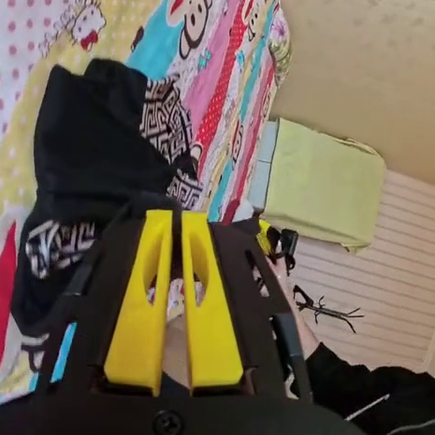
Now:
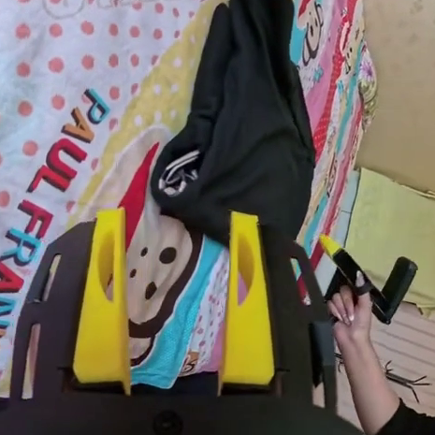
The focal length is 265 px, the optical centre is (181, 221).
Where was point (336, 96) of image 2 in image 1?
[235, 68]
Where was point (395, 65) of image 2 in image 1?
[310, 23]
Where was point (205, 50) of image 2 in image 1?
[41, 122]
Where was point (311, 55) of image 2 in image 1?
[193, 46]
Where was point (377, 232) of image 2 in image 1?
[298, 180]
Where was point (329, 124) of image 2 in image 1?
[225, 100]
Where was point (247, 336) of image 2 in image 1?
moved
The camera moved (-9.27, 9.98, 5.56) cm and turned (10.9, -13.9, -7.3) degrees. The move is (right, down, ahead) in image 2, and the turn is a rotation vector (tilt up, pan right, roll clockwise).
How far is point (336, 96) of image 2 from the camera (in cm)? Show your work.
In image 1: (235, 68)
Lens distortion: too large to triangulate
Estimated depth: about 71.4 cm
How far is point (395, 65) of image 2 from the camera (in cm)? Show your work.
In image 1: (310, 23)
Lens distortion: too large to triangulate
Estimated depth: about 109.1 cm
